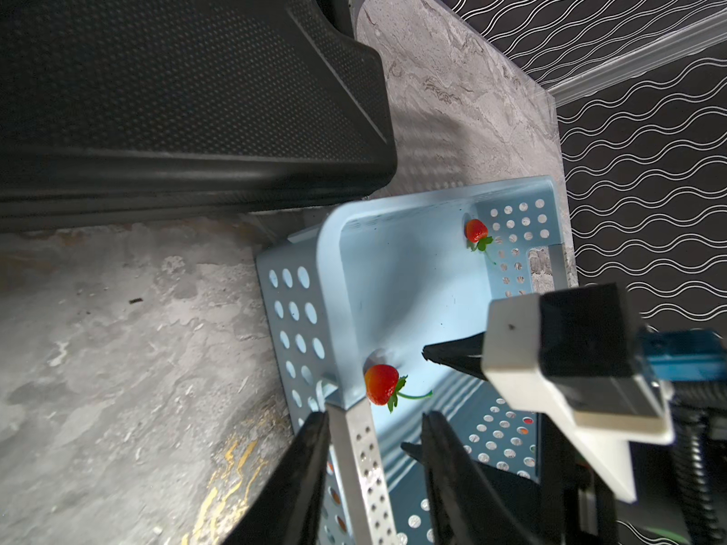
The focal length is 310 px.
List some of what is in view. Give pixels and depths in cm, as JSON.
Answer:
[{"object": "black textured tray", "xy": [161, 118], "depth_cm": 9.2}, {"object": "berry", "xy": [381, 384], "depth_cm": 22.1}]

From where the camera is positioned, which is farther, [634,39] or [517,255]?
[634,39]

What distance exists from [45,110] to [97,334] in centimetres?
8.6

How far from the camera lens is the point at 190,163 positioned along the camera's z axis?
0.097m

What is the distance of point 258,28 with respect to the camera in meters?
0.114

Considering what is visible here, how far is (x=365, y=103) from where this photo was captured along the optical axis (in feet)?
0.491

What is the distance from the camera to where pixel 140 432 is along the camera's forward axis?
5.43 inches

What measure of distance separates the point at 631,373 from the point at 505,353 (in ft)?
0.118

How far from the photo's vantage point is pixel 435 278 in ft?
0.922

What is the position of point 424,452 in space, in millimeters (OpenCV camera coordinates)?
(19, 52, 95)

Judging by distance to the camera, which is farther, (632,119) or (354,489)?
(632,119)

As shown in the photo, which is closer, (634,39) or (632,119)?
(634,39)

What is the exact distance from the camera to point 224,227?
16.5 centimetres

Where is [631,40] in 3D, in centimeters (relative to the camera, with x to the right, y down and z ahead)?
(49.1, -39.8, 51.5)

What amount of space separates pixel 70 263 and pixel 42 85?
0.073m

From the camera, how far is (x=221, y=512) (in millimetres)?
157

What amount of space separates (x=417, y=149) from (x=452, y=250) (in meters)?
0.098

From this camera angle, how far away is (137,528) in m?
0.136
